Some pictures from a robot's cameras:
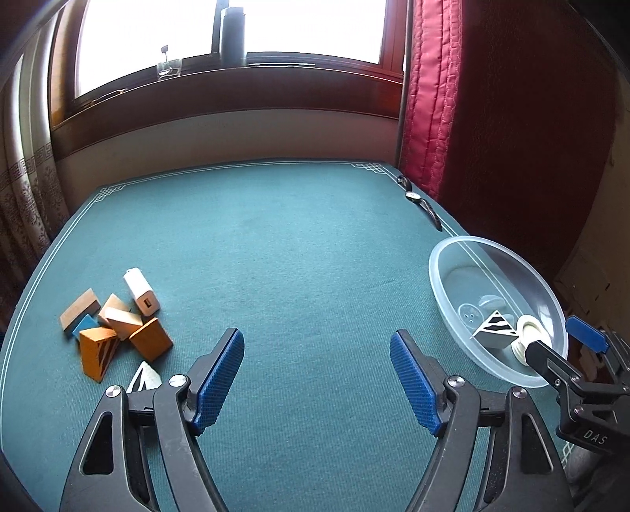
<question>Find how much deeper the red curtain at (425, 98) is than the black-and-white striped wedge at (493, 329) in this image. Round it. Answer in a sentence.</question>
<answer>The red curtain at (425, 98) is more remote from the camera than the black-and-white striped wedge at (493, 329) by 8 inches.</answer>
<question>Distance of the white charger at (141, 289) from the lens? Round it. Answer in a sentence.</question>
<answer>The camera is separated from the white charger at (141, 289) by 7 inches.</answer>
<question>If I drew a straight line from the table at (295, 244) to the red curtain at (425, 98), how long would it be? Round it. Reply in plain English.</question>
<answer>Straight-line distance, the table at (295, 244) to the red curtain at (425, 98): 17 inches.</answer>
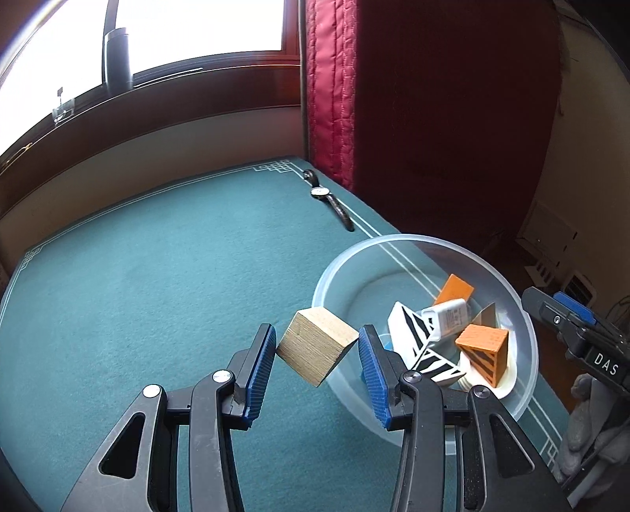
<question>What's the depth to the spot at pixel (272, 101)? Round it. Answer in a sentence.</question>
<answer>The distance from the camera to the spot at pixel (272, 101) is 18 inches.</answer>
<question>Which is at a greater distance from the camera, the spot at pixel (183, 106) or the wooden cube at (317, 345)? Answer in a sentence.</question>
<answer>Between the spot at pixel (183, 106) and the wooden cube at (317, 345), the more distant from the lens is the spot at pixel (183, 106).</answer>
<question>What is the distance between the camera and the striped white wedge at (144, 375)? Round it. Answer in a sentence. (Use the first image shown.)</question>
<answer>The z-distance from the camera to the striped white wedge at (144, 375) is 5 inches.</answer>
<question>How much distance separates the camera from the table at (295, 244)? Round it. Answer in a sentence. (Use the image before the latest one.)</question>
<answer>The camera is separated from the table at (295, 244) by 12 inches.</answer>
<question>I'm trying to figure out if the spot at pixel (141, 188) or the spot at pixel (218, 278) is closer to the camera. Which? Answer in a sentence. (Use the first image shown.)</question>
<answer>Between the spot at pixel (141, 188) and the spot at pixel (218, 278), the one that comes first in depth is the spot at pixel (218, 278).</answer>
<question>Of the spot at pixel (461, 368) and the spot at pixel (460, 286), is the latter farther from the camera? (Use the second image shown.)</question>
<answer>yes</answer>
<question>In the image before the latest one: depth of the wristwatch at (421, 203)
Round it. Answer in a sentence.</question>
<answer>The wristwatch at (421, 203) appears at a camera distance of 16 inches.</answer>
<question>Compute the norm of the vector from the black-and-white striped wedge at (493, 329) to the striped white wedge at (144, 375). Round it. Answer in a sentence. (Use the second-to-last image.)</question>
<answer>Measured in 3D, the distance from the black-and-white striped wedge at (493, 329) to the striped white wedge at (144, 375) is 12 inches.</answer>
